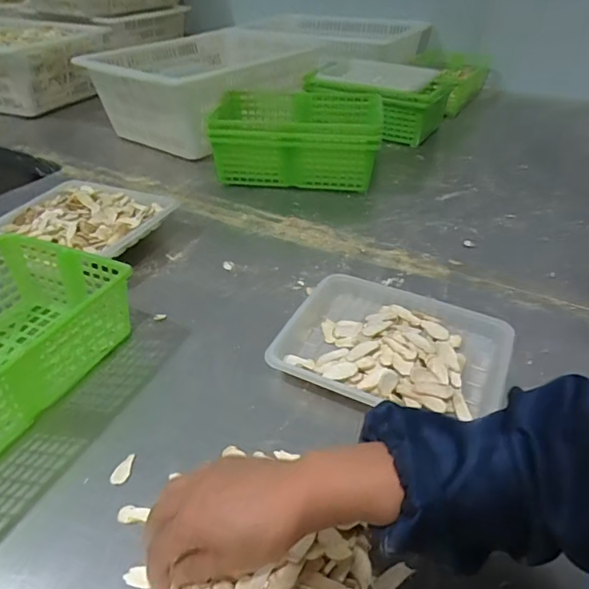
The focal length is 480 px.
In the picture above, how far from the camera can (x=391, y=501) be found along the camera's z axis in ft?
1.103

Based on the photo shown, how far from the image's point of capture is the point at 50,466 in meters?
0.495

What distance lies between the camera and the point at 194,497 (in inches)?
14.25

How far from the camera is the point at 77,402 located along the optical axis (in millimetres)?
567

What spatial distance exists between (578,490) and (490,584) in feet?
0.538

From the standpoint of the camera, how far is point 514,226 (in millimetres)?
877

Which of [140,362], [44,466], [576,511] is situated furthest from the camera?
[140,362]

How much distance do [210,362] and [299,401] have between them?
13.0 cm

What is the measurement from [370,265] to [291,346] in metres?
0.241

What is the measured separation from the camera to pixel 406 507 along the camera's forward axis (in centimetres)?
32.3

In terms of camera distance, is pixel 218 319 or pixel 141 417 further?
pixel 218 319

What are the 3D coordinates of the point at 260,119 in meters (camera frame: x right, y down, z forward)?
(-0.085, -0.436, 1.201)

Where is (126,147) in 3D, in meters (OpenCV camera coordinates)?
(-0.453, -0.397, 1.301)

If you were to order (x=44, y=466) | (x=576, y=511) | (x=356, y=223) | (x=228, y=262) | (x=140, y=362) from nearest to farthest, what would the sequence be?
(x=576, y=511) → (x=44, y=466) → (x=140, y=362) → (x=228, y=262) → (x=356, y=223)

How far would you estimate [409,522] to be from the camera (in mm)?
319

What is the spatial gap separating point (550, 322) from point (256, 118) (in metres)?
0.856

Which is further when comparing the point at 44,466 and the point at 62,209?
the point at 62,209

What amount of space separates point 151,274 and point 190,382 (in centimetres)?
26.3

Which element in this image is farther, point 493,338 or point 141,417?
point 493,338

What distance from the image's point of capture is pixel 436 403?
0.524 metres

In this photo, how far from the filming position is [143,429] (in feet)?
1.725

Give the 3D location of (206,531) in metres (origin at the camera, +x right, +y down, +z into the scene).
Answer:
(-0.062, 0.169, 0.343)

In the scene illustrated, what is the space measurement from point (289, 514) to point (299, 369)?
0.230 meters
